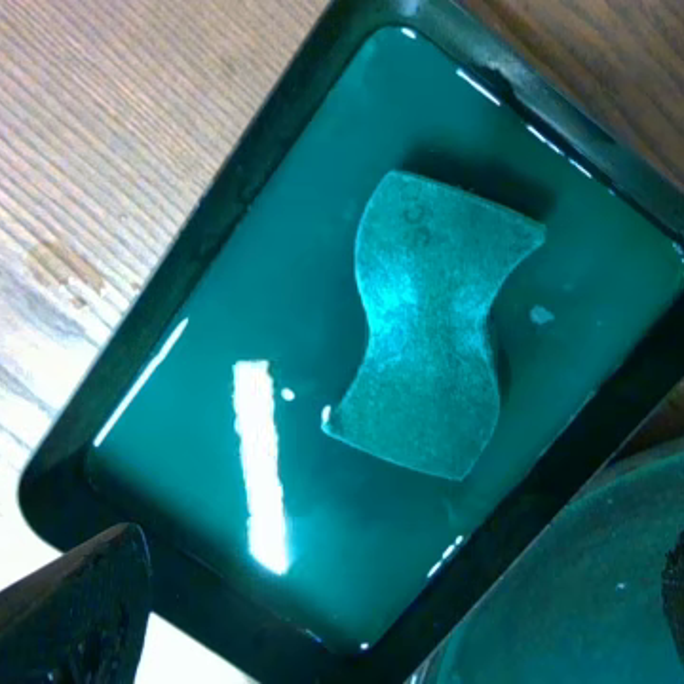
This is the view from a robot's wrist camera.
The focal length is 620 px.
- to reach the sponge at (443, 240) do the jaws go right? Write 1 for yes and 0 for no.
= 1
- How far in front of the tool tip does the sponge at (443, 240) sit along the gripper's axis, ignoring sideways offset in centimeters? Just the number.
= 16.3
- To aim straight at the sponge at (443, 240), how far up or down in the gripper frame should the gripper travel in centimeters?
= 0.2 up
